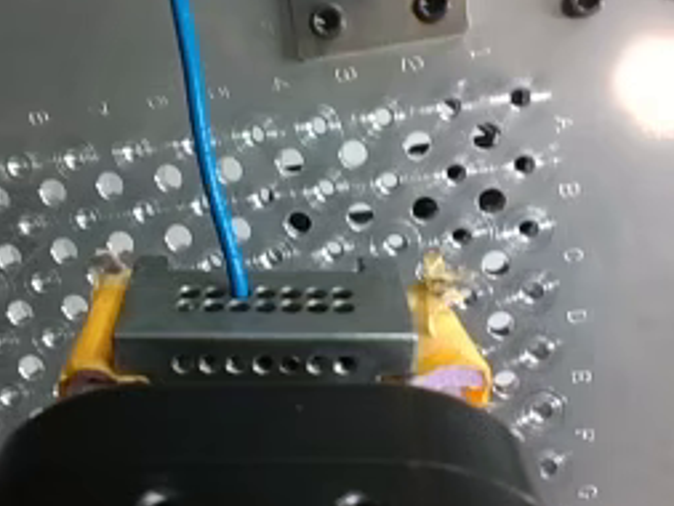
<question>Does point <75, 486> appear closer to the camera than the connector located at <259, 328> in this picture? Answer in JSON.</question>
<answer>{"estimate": true}</answer>
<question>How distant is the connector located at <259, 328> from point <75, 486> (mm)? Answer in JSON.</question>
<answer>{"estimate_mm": 42}</answer>
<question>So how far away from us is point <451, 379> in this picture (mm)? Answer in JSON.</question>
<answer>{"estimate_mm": 115}</answer>
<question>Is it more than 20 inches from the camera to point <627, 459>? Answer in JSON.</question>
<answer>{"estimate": false}</answer>
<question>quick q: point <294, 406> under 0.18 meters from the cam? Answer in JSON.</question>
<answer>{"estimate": true}</answer>
